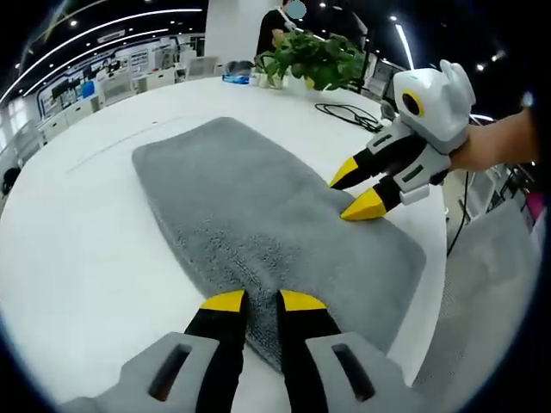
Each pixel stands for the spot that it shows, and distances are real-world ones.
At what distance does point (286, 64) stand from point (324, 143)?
400mm

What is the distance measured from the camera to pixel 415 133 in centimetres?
14.4

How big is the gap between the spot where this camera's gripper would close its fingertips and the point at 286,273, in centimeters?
1.5

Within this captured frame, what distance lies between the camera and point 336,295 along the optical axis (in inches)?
4.57

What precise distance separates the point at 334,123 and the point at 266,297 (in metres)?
0.46

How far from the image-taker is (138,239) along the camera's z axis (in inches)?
5.55

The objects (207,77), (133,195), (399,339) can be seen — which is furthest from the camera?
(207,77)

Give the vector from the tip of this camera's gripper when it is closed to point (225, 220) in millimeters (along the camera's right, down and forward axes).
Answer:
(-34, -42, 26)

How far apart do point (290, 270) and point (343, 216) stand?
0.08 metres

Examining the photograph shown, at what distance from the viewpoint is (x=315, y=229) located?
0.506ft

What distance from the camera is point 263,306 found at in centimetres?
11.0

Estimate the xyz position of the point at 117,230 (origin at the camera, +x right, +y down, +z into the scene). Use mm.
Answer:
(-160, 21, 141)

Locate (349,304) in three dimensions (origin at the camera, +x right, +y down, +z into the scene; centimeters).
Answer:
(5.8, 6.8, 11.2)

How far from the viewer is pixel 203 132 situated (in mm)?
243

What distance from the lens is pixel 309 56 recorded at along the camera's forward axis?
1.424 feet

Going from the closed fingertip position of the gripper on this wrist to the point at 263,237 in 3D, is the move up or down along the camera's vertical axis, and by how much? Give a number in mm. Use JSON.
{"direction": "up", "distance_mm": 29}

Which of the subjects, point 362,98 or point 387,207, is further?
point 362,98

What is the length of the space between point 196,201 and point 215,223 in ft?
0.11

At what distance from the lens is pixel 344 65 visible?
436 millimetres

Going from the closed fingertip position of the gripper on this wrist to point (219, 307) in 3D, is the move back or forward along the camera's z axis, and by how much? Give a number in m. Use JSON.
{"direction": "back", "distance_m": 0.038}

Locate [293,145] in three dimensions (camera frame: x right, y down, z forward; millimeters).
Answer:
(39, -109, 295)

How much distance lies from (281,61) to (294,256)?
639mm

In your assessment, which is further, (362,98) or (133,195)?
(362,98)

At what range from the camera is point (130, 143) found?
0.846ft

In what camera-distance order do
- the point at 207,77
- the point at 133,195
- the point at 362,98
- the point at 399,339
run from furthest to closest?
the point at 207,77
the point at 362,98
the point at 133,195
the point at 399,339

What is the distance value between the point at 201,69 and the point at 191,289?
2.72 m

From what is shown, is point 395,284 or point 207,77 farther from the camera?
point 207,77
